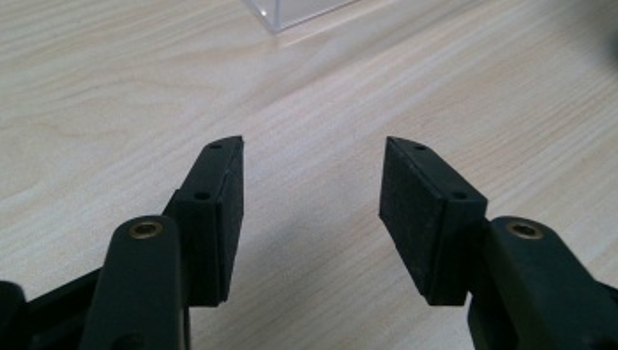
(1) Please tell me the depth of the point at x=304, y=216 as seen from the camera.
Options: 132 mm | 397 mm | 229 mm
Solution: 132 mm
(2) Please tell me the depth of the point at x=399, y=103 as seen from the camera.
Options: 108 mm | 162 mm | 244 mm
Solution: 162 mm
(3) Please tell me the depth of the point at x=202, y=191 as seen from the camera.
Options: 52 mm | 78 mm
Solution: 78 mm
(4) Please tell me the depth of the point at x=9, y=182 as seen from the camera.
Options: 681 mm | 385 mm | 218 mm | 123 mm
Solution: 123 mm
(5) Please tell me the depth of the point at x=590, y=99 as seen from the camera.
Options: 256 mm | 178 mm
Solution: 178 mm
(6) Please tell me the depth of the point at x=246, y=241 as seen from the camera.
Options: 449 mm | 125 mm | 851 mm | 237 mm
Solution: 125 mm
